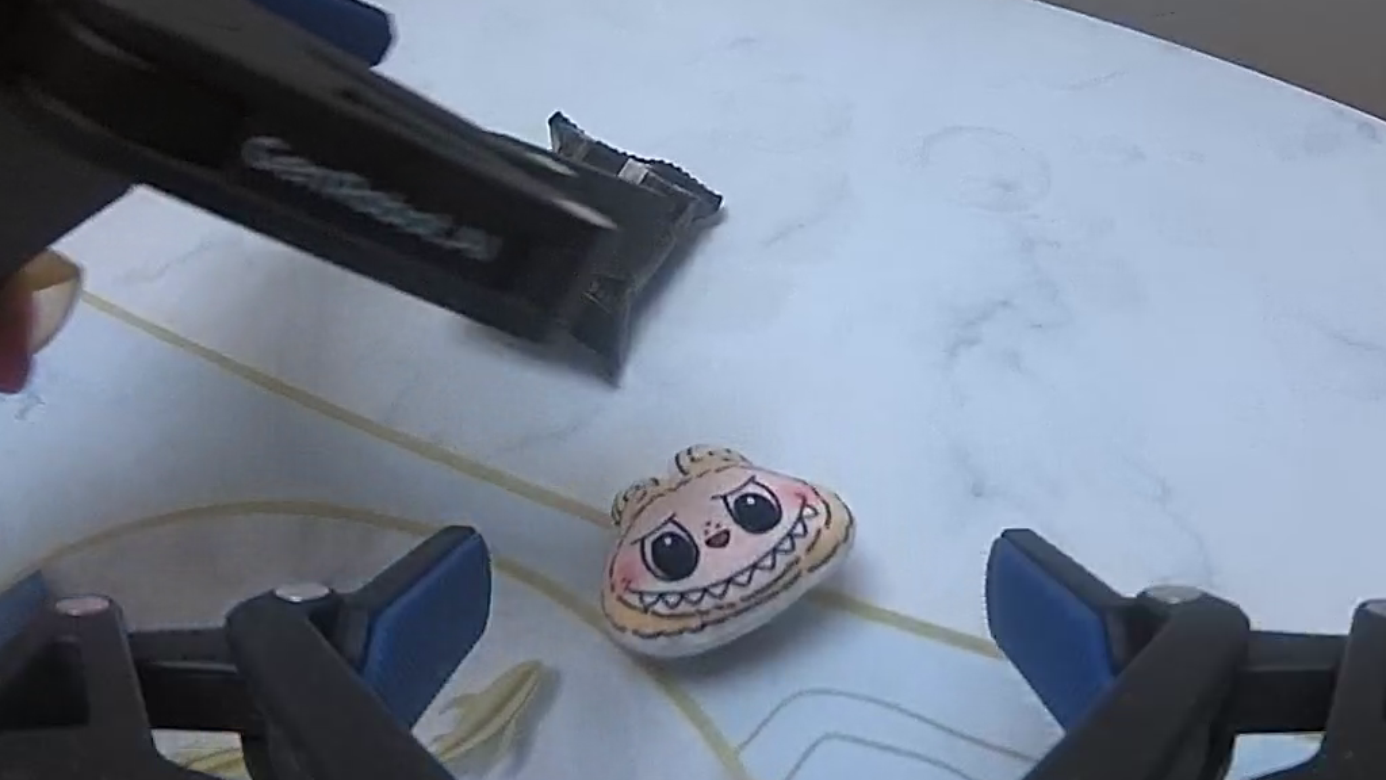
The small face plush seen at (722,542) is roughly 2 inches across.
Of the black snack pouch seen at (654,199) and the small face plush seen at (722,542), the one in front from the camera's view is the small face plush.
